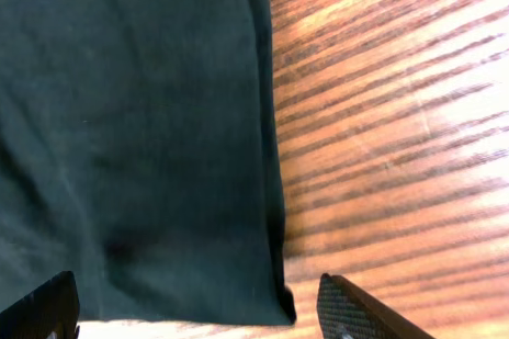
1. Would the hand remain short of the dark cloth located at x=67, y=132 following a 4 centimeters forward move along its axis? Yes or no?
no
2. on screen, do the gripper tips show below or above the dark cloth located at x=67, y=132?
below
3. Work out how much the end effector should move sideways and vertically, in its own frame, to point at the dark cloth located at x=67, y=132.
left by 3.7 centimeters; up by 3.8 centimeters
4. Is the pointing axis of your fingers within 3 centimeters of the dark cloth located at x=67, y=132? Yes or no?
no
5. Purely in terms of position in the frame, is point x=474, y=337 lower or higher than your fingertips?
lower
